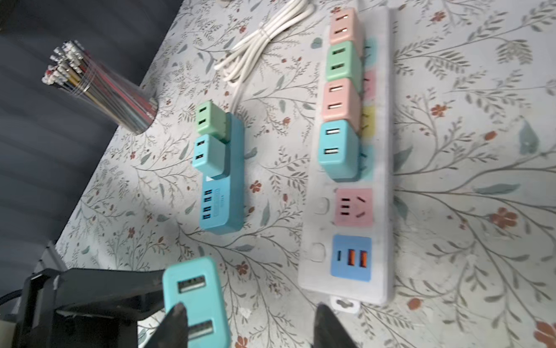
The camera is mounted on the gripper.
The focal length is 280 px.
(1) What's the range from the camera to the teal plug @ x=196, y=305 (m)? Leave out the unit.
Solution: 0.123
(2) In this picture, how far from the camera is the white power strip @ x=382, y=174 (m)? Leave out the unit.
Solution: 0.269
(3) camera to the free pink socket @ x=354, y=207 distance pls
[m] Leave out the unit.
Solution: 0.271
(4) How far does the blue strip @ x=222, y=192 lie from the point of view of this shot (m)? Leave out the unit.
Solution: 0.357
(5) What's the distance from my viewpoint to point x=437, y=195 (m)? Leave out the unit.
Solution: 0.270
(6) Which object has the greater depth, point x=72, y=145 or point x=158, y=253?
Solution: point x=72, y=145
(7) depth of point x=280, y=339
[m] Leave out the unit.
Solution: 0.292
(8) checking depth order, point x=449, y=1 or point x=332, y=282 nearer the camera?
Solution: point x=332, y=282
